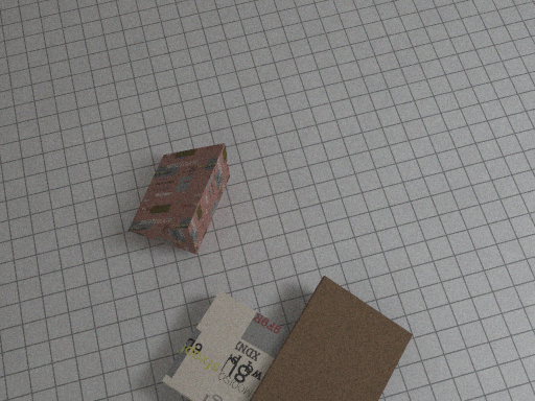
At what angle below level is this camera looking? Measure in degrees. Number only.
67
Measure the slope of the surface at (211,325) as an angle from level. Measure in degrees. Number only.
0
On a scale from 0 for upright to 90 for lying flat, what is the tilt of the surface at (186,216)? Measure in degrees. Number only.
47
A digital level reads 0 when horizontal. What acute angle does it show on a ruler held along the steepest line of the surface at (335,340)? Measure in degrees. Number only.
16
